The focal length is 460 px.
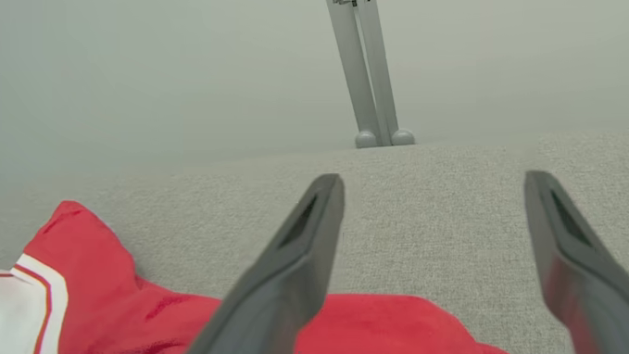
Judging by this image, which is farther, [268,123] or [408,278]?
[268,123]

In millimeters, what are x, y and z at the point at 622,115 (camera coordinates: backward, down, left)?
(-655, -99, -498)

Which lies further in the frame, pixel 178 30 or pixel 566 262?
pixel 178 30

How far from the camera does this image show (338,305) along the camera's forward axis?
0.272 metres

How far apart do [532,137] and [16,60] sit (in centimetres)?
93.2

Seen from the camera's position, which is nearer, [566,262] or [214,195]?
[566,262]

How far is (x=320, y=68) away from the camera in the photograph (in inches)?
30.78

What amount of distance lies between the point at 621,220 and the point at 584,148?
11.7cm

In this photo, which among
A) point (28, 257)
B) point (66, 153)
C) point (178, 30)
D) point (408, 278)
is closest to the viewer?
point (408, 278)

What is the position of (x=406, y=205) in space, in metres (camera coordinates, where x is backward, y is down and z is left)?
(-0.389, 0.025, -0.080)

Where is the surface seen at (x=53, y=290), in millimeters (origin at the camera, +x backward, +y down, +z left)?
(-370, 79, 179)

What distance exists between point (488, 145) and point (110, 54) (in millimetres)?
710

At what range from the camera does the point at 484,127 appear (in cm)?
73.7

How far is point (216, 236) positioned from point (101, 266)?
8.4 centimetres

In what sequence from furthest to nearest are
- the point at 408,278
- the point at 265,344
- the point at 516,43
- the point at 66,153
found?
the point at 66,153
the point at 516,43
the point at 408,278
the point at 265,344

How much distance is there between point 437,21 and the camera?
669mm

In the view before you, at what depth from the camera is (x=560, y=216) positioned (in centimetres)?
8.7

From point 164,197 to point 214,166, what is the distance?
7.6cm

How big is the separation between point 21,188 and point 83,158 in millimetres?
403

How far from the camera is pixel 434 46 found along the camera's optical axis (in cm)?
69.2

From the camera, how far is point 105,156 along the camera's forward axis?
1.020 metres

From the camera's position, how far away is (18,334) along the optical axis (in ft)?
1.103

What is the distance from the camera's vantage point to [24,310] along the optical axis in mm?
360
